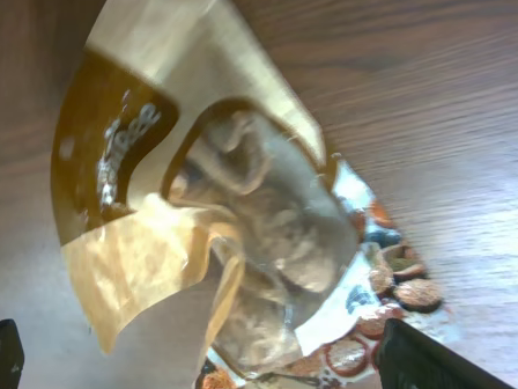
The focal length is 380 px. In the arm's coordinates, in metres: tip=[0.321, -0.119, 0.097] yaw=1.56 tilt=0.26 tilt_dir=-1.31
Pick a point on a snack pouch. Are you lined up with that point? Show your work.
Snack pouch: pixel (201, 177)
Going straight down, the gripper lands at: (248, 206)
Error right in the picture ≈ -0.020 m
Error up in the picture ≈ 0.011 m
Picture right, in the arm's axes = (cos(yaw), sin(yaw)) = (cos(1.56), sin(1.56)) = (0.011, 1.000)
Picture up, in the arm's axes = (-sin(yaw), cos(yaw)) = (-1.000, 0.011)
Move = error right × picture right + error up × picture up = -0.020 × (0.011, 1.000) + 0.011 × (-1.000, 0.011) = (-0.011, -0.020) m
New position = tip + move = (0.321, -0.119) + (-0.011, -0.020) = (0.310, -0.139) m
Distance to move = √((-0.011)² + (-0.020)²) = 0.023 m
Lined up (within 0.02 m)? 0.023 ≥ 0.02, so no
